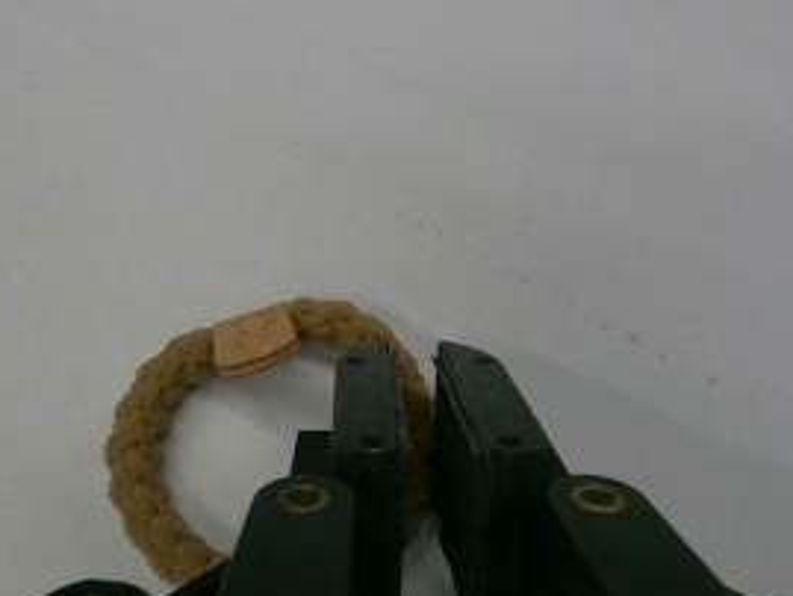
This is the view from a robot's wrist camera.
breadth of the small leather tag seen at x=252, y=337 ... 1.0 centimetres
